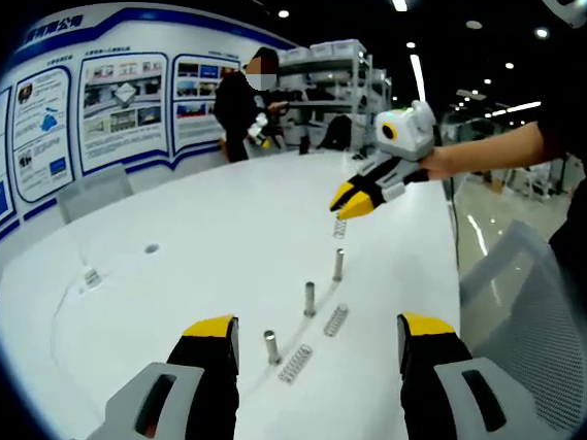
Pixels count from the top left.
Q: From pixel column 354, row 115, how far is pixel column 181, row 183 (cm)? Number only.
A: 179
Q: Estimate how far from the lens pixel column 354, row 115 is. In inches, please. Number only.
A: 78
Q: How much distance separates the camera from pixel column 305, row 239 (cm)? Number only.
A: 48
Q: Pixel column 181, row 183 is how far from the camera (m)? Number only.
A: 0.93
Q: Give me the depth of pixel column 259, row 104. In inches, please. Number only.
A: 61
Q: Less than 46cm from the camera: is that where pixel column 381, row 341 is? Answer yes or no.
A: Yes.
